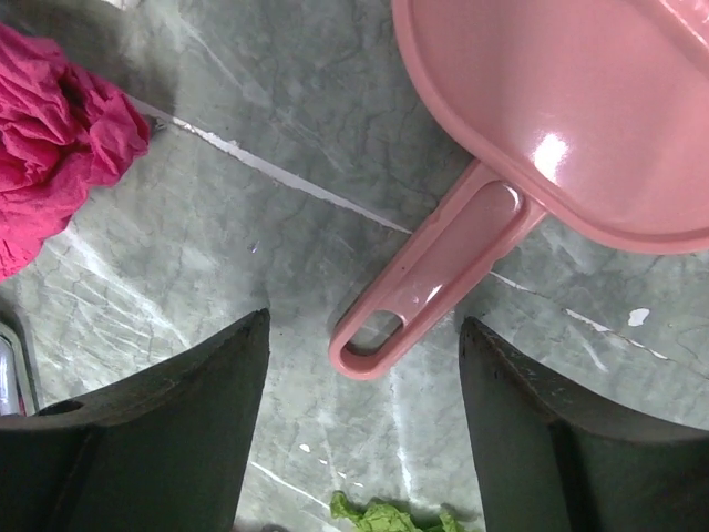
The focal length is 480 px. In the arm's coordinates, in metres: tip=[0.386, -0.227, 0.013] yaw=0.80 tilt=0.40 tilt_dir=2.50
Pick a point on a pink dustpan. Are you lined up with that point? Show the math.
Pink dustpan: at (637, 130)
Where the gripper would land: (363, 323)
Gap right in the image ≈ 0.067 m
Gap up in the image ≈ 0.062 m
Image right, in the arm's axes = (cos(yaw), sin(yaw)) = (cos(0.80), sin(0.80)) = (0.697, 0.717)
Image up, in the arm's axes = (-sin(yaw), cos(yaw)) = (-0.717, 0.697)
Move = gap right × image right + gap up × image up = 0.067 × (0.697, 0.717) + 0.062 × (-0.717, 0.697) = (0.002, 0.091) m
New position = tip + move = (0.386, -0.227) + (0.002, 0.091) = (0.388, -0.136) m
Distance to move = √(0.002² + 0.091²) = 0.091 m
Lined up (within 0.02 m)? 0.091 ≥ 0.02, so no
